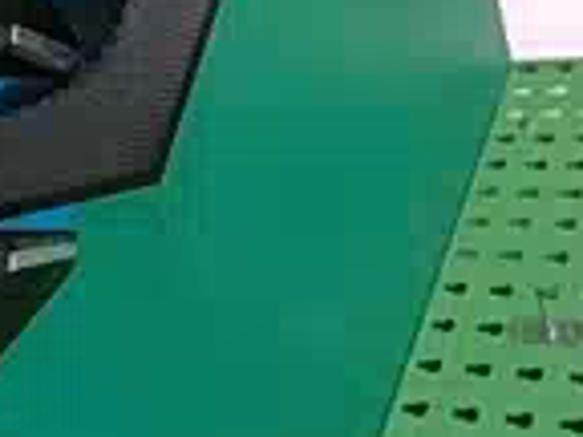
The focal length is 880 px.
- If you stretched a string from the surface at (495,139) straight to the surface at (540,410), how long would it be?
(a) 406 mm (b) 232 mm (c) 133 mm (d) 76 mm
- (a) 406 mm
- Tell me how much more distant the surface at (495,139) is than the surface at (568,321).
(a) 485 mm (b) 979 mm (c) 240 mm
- (c) 240 mm
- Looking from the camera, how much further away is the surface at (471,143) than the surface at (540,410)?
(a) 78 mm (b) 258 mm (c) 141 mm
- (b) 258 mm
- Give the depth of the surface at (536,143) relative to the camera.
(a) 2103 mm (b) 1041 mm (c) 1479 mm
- (b) 1041 mm
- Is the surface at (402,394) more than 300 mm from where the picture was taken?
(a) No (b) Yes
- (b) Yes
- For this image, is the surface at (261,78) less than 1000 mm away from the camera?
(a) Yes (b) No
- (a) Yes
